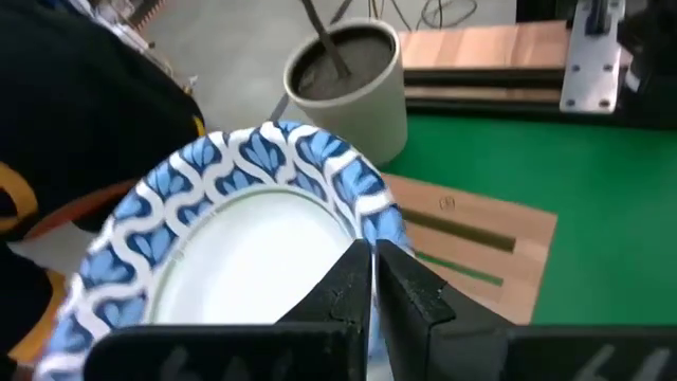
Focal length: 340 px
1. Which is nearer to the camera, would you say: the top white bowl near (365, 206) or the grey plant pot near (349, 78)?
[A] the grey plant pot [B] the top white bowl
B
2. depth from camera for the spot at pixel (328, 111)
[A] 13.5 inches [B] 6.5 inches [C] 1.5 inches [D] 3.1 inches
A
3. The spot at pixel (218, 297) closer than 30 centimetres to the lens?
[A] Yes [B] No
A
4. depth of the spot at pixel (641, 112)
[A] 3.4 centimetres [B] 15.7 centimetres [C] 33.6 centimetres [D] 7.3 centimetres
C
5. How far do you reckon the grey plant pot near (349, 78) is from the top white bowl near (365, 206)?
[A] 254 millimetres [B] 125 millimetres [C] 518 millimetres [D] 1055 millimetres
A
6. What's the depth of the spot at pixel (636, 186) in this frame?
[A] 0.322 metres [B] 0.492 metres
A
